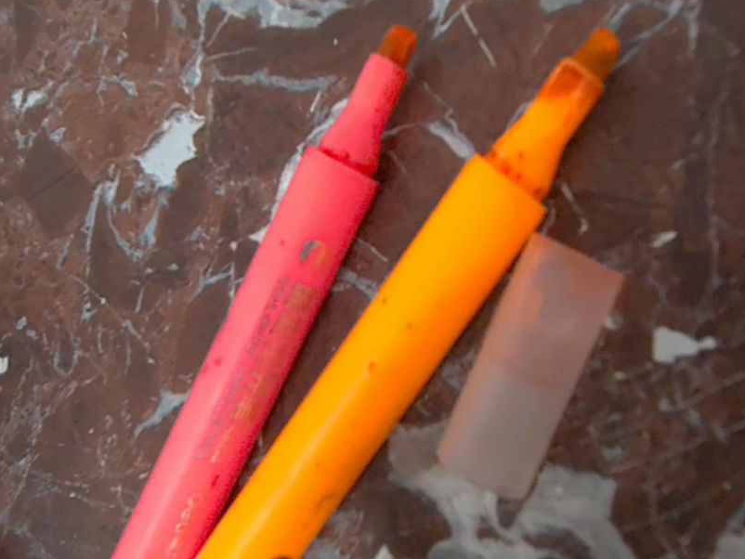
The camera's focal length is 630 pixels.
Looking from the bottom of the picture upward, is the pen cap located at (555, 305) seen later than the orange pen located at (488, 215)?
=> no
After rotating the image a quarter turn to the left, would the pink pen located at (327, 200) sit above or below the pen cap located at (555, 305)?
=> below
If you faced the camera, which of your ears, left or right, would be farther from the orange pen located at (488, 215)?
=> right
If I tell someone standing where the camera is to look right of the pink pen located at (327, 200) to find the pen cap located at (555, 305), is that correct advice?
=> yes
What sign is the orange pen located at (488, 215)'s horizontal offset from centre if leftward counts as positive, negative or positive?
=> negative
